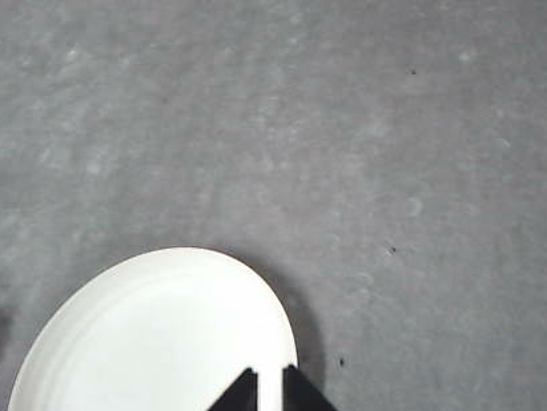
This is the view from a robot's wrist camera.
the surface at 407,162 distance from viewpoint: 432 mm
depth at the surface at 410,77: 479 mm
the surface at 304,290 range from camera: 400 mm
